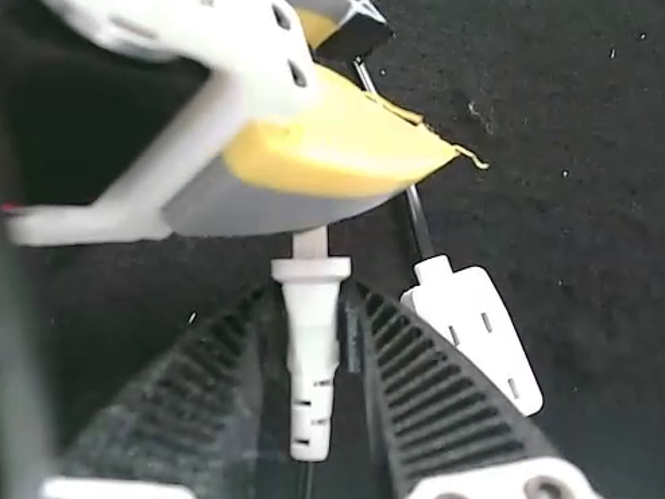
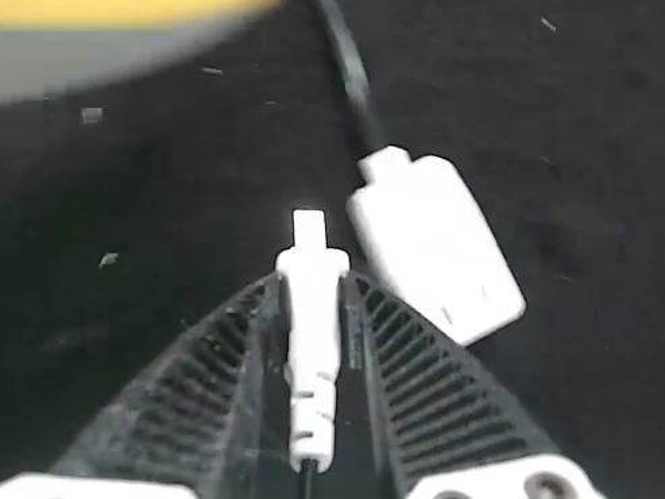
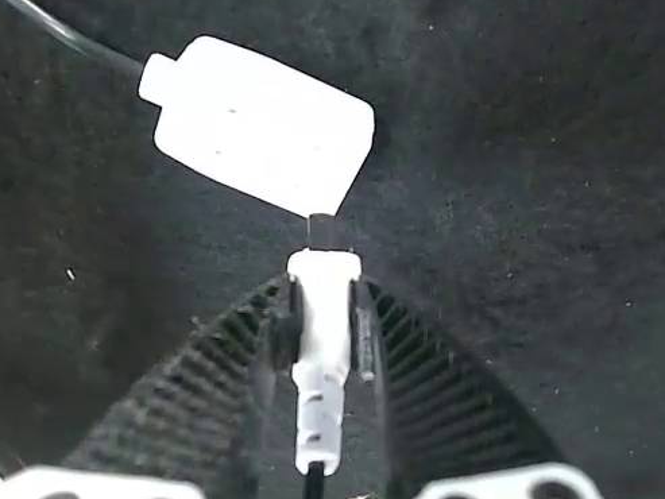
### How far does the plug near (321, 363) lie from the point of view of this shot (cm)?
Approx. 12.1 centimetres.

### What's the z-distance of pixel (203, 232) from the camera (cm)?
Approx. 18.5 centimetres.

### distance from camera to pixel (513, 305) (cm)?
Approx. 19.2 centimetres.

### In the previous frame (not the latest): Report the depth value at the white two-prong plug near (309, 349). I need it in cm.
Approx. 11.8 centimetres.

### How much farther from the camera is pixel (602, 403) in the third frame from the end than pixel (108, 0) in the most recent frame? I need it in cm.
6.6 centimetres.

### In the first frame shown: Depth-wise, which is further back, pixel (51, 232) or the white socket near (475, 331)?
The white socket near (475, 331).

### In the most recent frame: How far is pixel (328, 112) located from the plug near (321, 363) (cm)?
Approx. 5.7 centimetres.

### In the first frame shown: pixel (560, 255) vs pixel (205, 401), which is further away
Pixel (560, 255).

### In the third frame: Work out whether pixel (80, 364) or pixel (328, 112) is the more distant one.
Pixel (80, 364).

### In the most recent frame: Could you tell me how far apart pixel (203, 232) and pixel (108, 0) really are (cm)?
Approx. 6.8 centimetres.

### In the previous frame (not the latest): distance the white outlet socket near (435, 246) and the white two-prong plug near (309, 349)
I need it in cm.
Approx. 5.5 centimetres.

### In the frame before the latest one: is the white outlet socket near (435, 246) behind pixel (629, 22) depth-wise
No.

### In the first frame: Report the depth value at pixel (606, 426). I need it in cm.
Approx. 21.2 centimetres.

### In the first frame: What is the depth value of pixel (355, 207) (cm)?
Approx. 10.7 centimetres.

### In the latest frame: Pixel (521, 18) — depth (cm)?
Approx. 14.1 centimetres.

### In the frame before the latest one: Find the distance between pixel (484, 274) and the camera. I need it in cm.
Approx. 15.9 centimetres.

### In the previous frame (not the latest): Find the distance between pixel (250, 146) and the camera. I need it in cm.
Approx. 17.4 centimetres.

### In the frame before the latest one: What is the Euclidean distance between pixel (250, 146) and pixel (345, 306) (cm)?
Approx. 7.3 centimetres.

